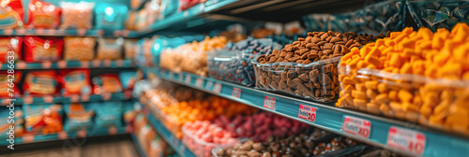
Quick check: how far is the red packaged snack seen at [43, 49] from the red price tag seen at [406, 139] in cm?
Approx. 225.1 cm.
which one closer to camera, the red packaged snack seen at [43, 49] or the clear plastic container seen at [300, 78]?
The clear plastic container.
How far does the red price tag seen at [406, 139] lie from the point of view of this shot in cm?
Approx. 57.9 cm.
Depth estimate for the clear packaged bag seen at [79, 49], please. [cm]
Approx. 232.4 cm.
